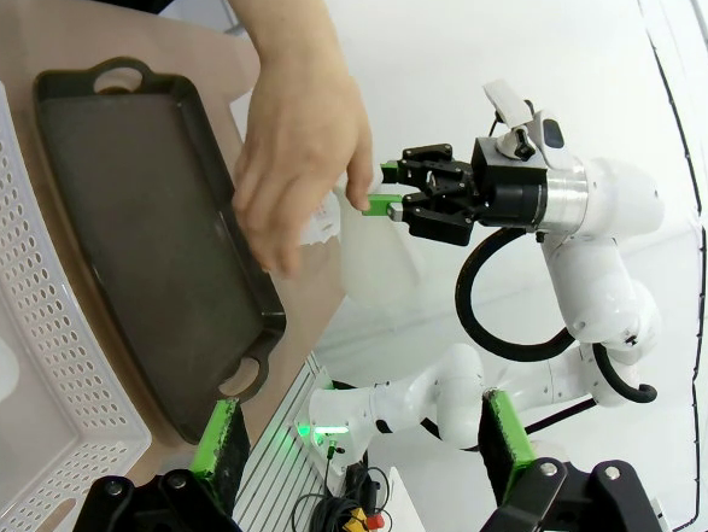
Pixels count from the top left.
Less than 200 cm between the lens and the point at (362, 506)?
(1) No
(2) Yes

(2)

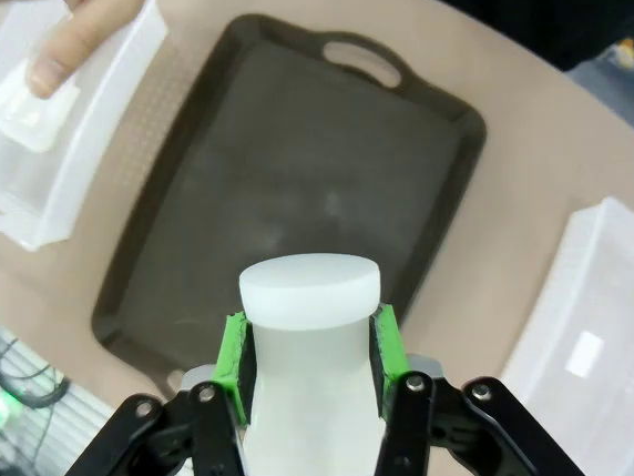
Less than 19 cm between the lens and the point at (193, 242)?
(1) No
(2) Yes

(1)

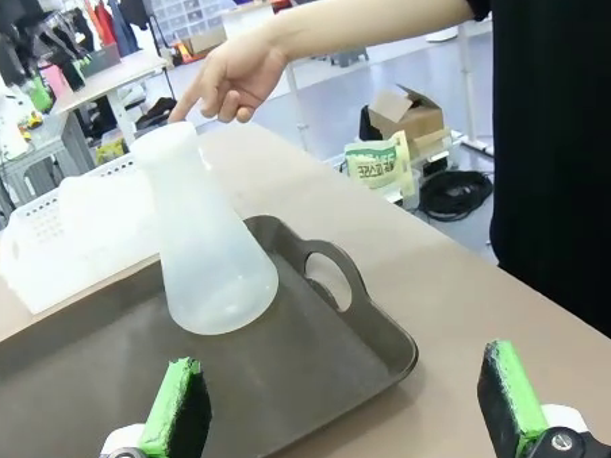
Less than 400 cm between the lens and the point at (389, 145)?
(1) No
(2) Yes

(2)

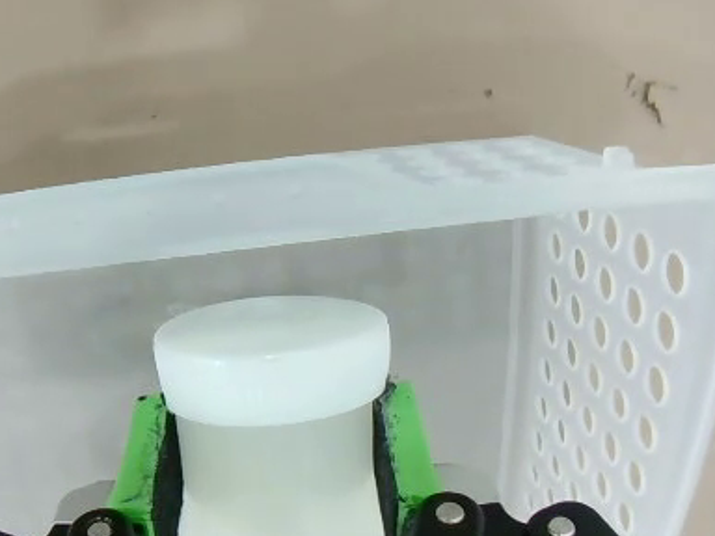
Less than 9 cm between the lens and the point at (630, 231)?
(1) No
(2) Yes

(1)

